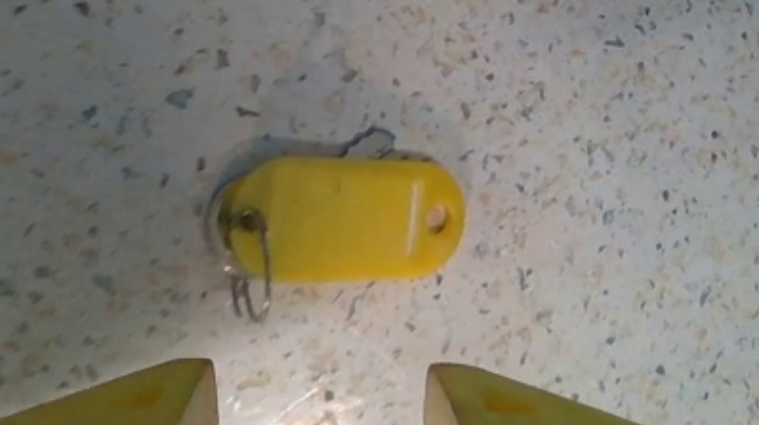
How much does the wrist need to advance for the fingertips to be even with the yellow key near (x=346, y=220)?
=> 4.3 centimeters
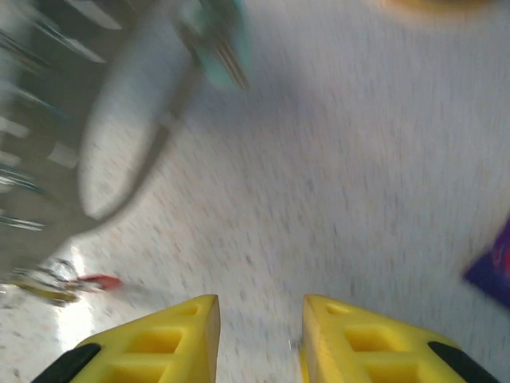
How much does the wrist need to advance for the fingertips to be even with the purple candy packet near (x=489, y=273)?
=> 9.2 centimeters
